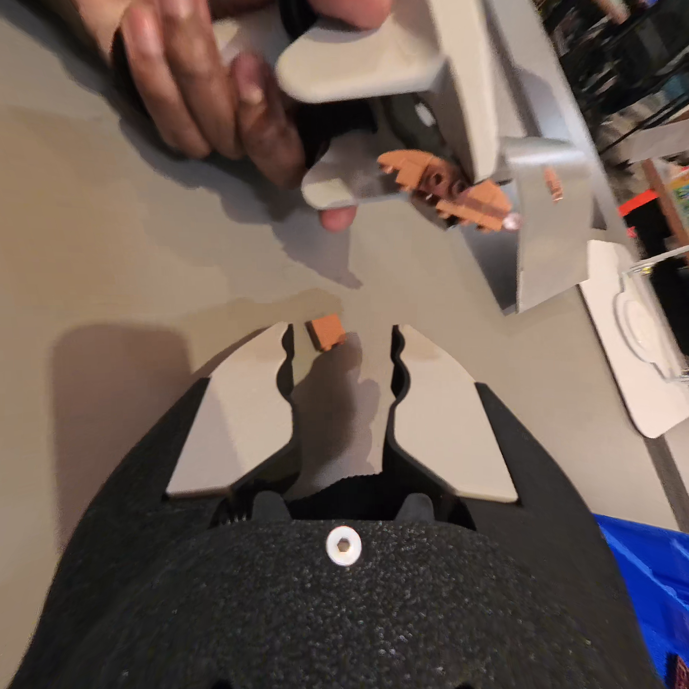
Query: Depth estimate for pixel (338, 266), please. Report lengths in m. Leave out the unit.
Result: 0.186
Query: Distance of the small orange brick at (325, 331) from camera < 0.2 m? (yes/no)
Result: yes
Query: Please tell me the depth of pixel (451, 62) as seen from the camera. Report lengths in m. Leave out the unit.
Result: 0.080
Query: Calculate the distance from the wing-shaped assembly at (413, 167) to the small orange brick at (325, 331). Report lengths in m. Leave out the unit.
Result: 0.088
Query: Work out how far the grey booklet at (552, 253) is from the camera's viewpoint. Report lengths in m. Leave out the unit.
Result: 0.247
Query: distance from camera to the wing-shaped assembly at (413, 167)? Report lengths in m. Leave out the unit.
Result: 0.095
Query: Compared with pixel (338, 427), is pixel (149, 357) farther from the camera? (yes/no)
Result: no
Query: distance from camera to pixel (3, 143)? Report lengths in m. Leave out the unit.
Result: 0.125
